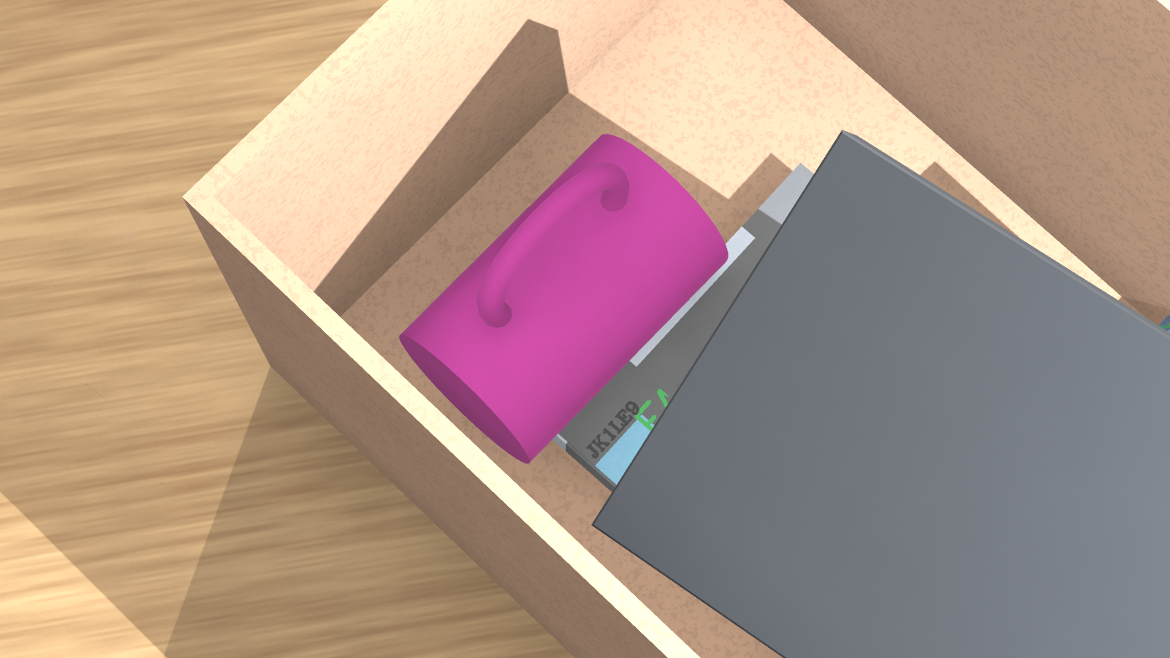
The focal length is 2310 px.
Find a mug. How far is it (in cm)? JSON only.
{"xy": [566, 296], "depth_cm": 84.5}
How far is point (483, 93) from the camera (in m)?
0.842
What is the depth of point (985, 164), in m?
0.919
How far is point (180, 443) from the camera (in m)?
0.902
